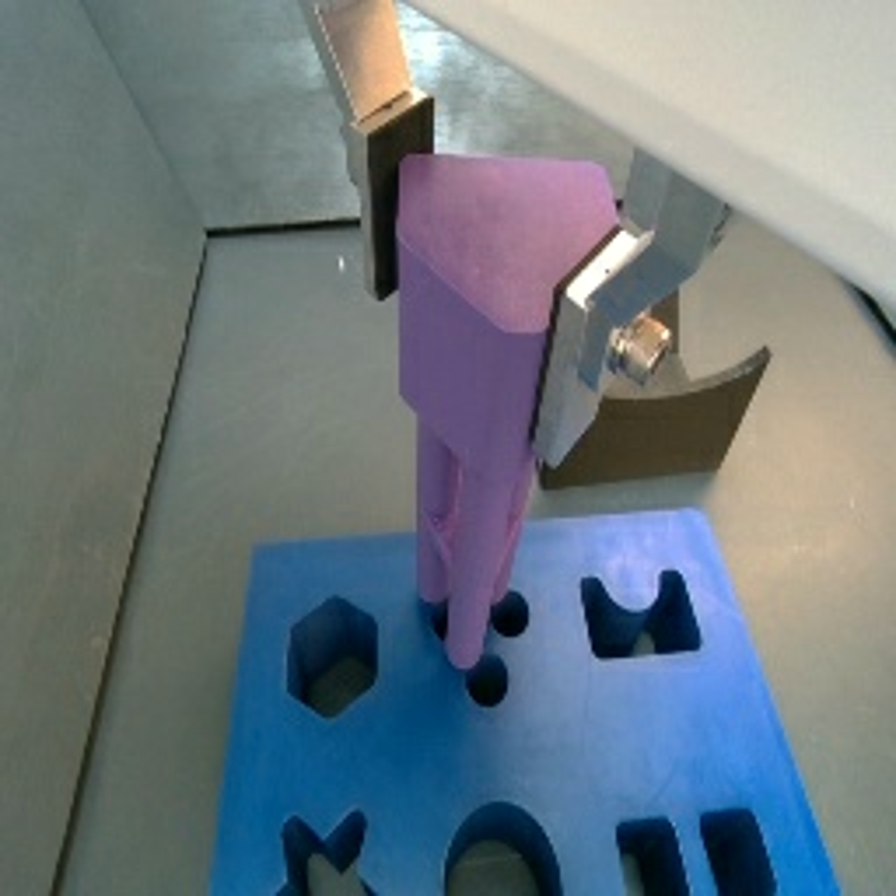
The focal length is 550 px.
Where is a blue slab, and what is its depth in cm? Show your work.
Location: (677, 761)
Endpoints: (236, 703), (771, 703)
Size in the image = 771 - 236 = 535 px
True size ≈ 22.3 cm
Depth = focal length × true size / size in the image = 550 × 22.3 / 535 = 22.9 cm
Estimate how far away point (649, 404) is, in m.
0.304
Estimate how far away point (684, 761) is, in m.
0.215
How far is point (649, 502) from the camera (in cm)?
33.7
